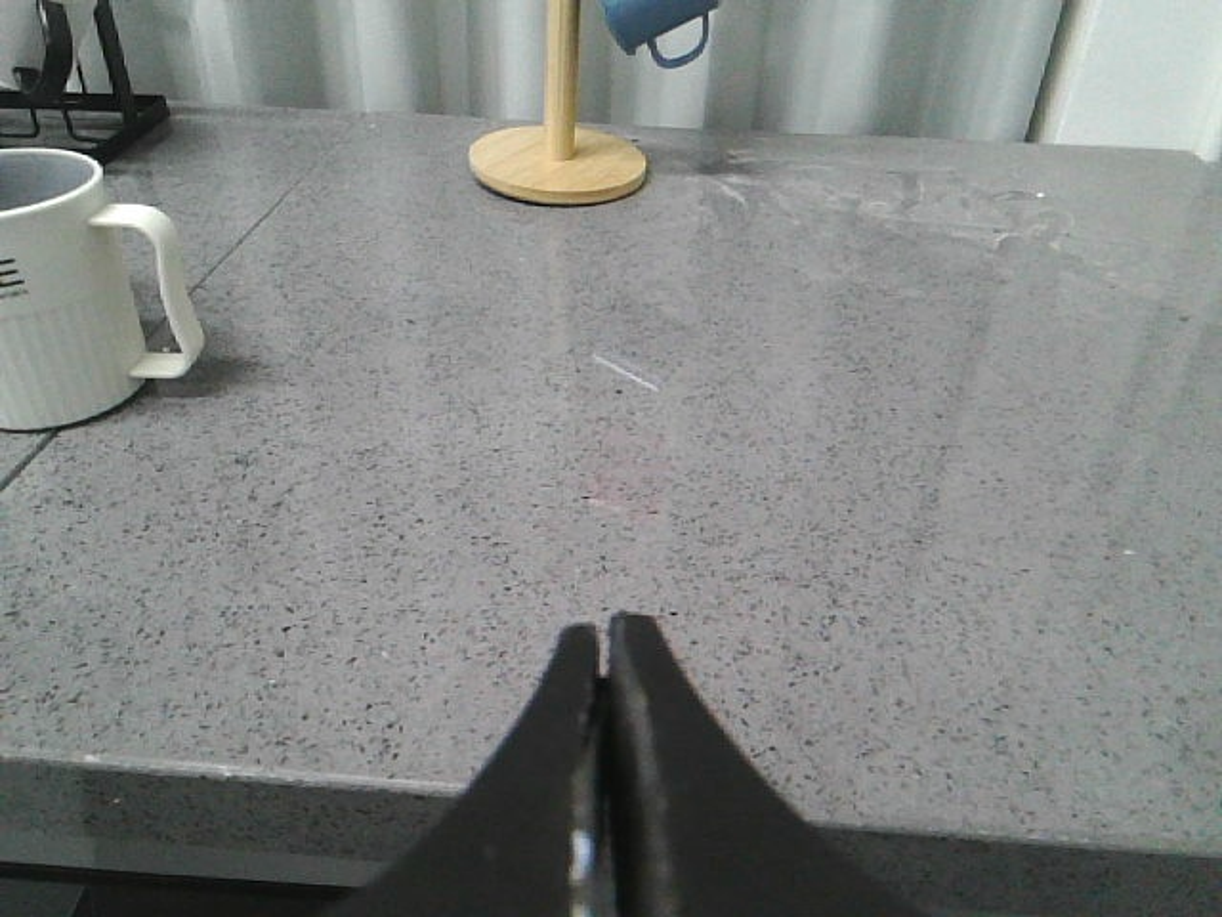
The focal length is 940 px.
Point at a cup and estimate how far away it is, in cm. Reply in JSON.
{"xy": [58, 287], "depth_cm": 37.0}
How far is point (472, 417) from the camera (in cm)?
42.1
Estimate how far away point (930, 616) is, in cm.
32.9
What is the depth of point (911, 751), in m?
0.282
